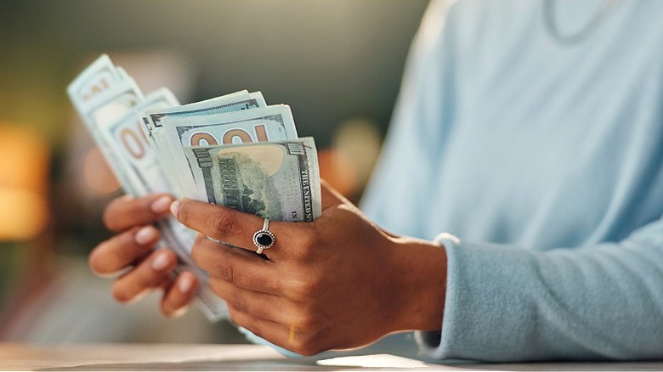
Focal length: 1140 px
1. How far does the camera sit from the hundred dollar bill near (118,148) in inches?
Estimated at 24.5 inches.
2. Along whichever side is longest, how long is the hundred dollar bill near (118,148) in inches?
Best guess, 6.0 inches.
